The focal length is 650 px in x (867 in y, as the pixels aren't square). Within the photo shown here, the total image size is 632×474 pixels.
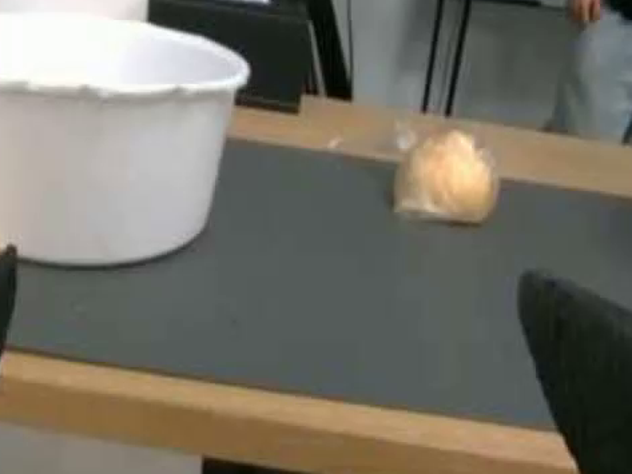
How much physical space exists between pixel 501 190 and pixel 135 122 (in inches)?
16.76

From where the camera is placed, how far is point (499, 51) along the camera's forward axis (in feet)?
10.463

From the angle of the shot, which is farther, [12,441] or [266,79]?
[12,441]

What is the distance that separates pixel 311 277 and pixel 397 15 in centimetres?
287.2

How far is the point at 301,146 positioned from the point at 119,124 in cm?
35.6

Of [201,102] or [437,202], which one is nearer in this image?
[201,102]

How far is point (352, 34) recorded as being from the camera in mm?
3188

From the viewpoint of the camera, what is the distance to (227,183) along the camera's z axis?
0.565 metres

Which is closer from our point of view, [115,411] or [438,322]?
[115,411]

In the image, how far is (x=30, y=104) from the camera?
0.342 m

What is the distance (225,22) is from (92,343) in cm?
51.3

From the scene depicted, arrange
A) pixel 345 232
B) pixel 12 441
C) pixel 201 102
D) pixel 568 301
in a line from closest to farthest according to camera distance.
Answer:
pixel 568 301 → pixel 201 102 → pixel 345 232 → pixel 12 441

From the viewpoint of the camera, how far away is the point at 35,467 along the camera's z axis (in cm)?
110.3

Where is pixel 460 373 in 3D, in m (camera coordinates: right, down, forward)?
(0.079, 0.057, 0.376)

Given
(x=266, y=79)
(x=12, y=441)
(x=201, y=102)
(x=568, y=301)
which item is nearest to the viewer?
(x=568, y=301)

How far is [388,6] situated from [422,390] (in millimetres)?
2952

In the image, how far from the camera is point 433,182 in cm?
56.4

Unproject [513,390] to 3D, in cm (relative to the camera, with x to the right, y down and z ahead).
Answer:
(10.6, 6.4, 37.3)

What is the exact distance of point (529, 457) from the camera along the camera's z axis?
0.328 meters

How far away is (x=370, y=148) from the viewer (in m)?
0.731

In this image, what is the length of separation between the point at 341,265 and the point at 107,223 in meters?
0.166

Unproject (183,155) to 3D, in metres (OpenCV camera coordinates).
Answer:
(-0.082, -0.038, 0.397)

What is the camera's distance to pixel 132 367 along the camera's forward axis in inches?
12.69
